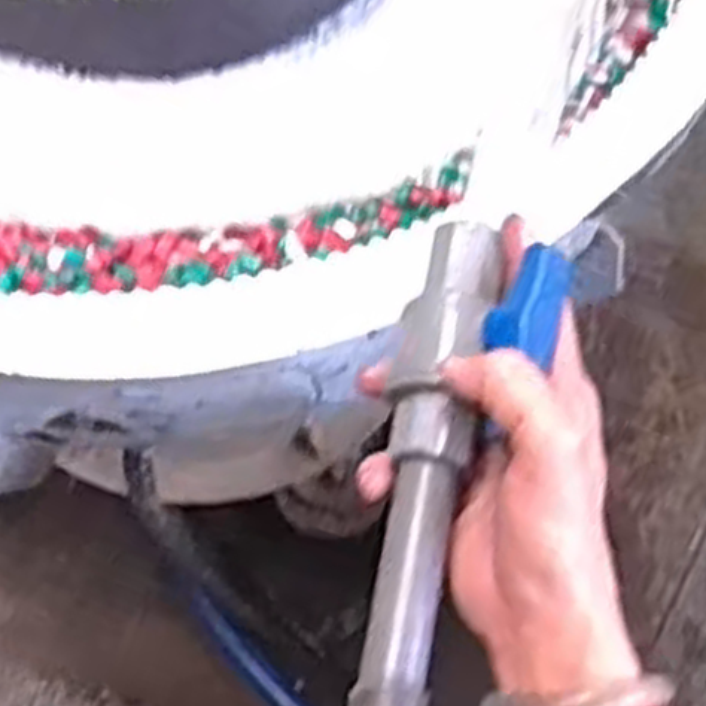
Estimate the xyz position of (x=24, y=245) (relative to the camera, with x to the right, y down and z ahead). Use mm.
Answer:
(-226, -74, 817)

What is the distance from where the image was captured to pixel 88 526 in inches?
59.88

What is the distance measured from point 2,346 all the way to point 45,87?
0.262m

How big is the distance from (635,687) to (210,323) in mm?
371

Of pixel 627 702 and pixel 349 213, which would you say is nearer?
pixel 627 702

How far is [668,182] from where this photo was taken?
5.854 ft

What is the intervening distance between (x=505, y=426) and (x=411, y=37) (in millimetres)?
587

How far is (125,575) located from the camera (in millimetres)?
1514

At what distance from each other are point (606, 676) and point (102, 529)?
1216mm

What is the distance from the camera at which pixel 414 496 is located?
0.418 m

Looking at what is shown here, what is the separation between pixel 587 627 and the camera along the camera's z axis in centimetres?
38.4

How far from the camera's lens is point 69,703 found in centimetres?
141.4

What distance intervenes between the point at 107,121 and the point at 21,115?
6.1 centimetres

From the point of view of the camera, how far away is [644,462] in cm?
157.8

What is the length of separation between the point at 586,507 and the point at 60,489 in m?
1.218

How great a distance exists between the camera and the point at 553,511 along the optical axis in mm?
381

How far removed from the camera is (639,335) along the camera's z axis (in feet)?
5.416

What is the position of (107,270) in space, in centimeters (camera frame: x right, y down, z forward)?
(-16.8, -5.7, 81.8)

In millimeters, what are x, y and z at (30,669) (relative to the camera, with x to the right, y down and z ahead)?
(-392, 385, 1434)
